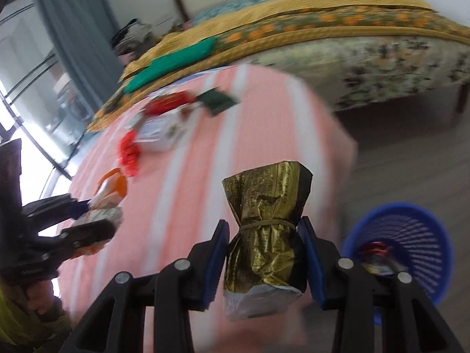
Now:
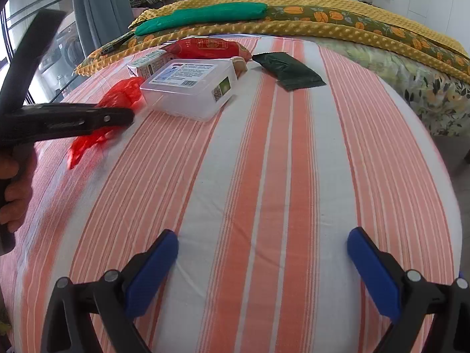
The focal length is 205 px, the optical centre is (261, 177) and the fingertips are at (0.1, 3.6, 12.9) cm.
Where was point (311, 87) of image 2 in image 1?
[229, 109]
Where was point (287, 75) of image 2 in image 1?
[214, 105]
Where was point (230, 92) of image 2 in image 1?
[181, 128]
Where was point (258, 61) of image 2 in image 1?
[201, 100]
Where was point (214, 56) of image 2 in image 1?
[171, 107]
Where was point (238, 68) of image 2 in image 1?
[187, 110]
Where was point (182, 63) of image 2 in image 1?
[152, 120]
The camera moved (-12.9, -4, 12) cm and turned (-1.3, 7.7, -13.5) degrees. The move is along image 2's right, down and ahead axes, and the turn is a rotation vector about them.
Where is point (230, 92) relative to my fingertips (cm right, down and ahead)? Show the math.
Match in image 1: (181, 128)
Lens distortion: too large to triangulate
Estimated depth ≈ 18.3 cm
Right of the camera ≈ -3.0 cm
Down from the camera ≈ -8.1 cm
From the fingertips = (right, down, depth) − fingertips = (-3.0, -8.1, 18.3) − (0.1, 3.6, 12.9) = (-3.1, -11.7, 5.4) cm
Between the fingers? no
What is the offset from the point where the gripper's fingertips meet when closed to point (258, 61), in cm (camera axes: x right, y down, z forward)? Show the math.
Match in image 1: (201, 100)
Lens distortion: too large to triangulate
Estimated depth ≈ 23.3 cm
Right of the camera ≈ -0.3 cm
Down from the camera ≈ -14.7 cm
From the fingertips = (right, down, depth) − fingertips = (-0.3, -14.7, 23.3) − (0.1, 3.6, 12.9) = (-0.4, -18.3, 10.4) cm
Between the fingers? no
